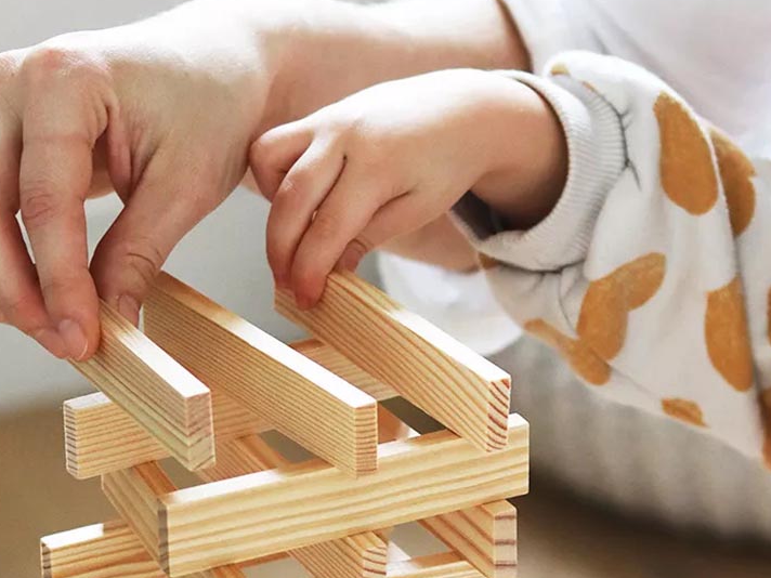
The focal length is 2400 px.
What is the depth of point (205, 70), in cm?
85.0
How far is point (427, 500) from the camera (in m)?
0.728
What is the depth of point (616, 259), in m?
0.906
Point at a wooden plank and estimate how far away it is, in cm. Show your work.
Position in the image: (334, 499)
Edges: (140, 533), (526, 456)
Size in the image = sqrt((526 - 140)^2 + (533 - 456)^2) = 394 px
True size: about 11.7 cm
Distance from the camera = focal length * true size / size in the image = 2400 * 11.7 / 394 = 71.3 cm
